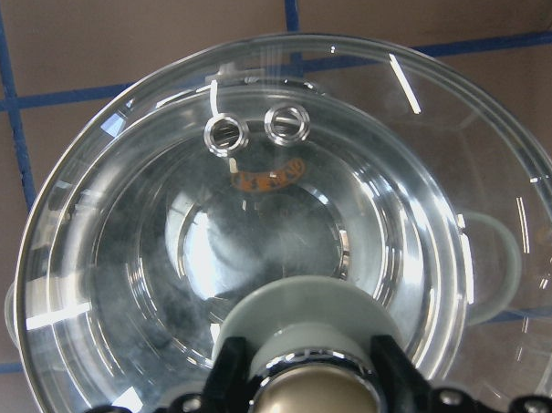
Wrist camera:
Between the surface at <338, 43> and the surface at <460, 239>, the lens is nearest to the surface at <338, 43>.
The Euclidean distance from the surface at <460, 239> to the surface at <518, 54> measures nineteen centimetres.
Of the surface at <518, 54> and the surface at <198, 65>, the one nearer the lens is the surface at <198, 65>.
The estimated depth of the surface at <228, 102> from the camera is twenty-one centimetres.
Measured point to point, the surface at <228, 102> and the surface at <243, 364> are thirteen centimetres apart.
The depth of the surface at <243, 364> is fourteen centimetres.
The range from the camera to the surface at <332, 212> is twenty-eight centimetres.
